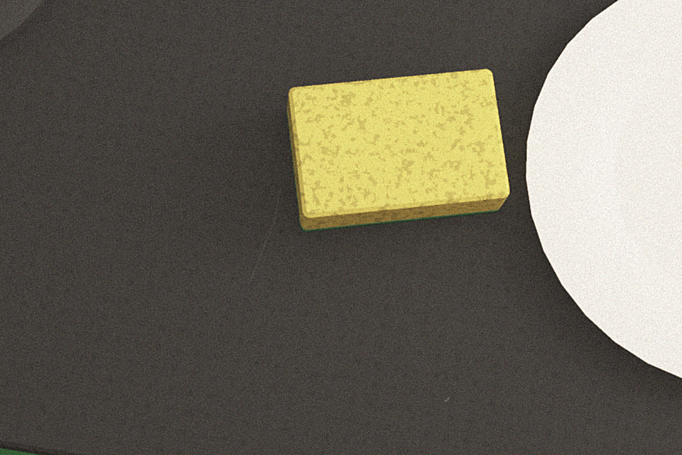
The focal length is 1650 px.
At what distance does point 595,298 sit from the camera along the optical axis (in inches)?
35.03

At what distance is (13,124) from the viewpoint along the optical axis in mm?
904

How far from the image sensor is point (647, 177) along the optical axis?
917 mm

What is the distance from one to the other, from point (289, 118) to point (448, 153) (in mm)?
89

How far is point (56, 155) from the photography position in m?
0.902

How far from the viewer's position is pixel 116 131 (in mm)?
907

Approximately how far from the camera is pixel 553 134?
2.985 feet

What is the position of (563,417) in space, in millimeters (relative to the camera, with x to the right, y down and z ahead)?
(119, 102, 887)

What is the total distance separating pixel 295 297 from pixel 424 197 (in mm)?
89

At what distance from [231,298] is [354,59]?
0.152 m

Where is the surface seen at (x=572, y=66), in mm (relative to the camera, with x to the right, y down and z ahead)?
(129, -89, 919)

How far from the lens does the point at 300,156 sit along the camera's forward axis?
87.2cm

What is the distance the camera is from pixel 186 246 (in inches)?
35.23

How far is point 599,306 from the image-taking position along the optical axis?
2.916 ft

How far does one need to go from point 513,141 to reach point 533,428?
0.524 ft

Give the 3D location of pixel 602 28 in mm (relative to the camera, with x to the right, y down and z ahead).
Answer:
(147, -112, 925)

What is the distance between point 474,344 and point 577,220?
0.289ft

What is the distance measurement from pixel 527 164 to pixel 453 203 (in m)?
0.055
